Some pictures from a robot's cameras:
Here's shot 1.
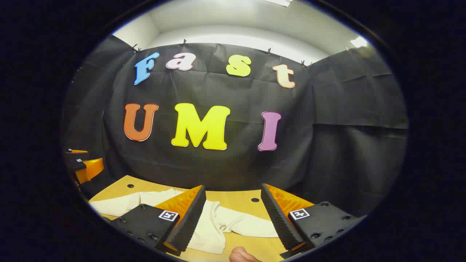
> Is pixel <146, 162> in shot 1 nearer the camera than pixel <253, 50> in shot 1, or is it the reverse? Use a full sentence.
Checking pixel <146, 162> in shot 1 against pixel <253, 50> in shot 1, the one with less depth is pixel <146, 162> in shot 1.
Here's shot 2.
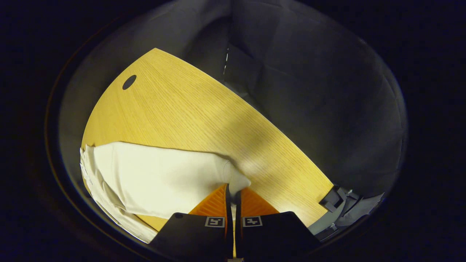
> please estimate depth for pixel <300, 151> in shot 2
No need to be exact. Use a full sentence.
The distance from the camera to pixel <300, 151> in shot 2 is 7 inches.
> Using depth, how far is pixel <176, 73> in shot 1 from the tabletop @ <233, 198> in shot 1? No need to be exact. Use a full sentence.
The 3D distance between pixel <176, 73> in shot 1 and the tabletop @ <233, 198> in shot 1 comes to 45 inches.
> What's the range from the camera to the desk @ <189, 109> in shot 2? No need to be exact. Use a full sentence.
Relative to the camera, the desk @ <189, 109> in shot 2 sits at a depth of 7 inches.
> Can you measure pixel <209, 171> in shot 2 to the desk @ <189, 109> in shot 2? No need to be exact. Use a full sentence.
The straight-line distance between pixel <209, 171> in shot 2 and the desk @ <189, 109> in shot 2 is 5 inches.
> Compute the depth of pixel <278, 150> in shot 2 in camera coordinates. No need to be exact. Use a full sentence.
Pixel <278, 150> in shot 2 is at a depth of 7 inches.
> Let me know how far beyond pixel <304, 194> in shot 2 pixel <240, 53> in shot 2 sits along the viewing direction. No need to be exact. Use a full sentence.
Seen from the camera, pixel <240, 53> in shot 2 lies further off than pixel <304, 194> in shot 2 by about 14 inches.
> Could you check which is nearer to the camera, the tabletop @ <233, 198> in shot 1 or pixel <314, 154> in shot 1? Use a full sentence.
Of the tabletop @ <233, 198> in shot 1 and pixel <314, 154> in shot 1, the camera is closer to the tabletop @ <233, 198> in shot 1.
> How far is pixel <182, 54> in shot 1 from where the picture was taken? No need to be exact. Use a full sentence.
Pixel <182, 54> in shot 1 is at a depth of 28 inches.
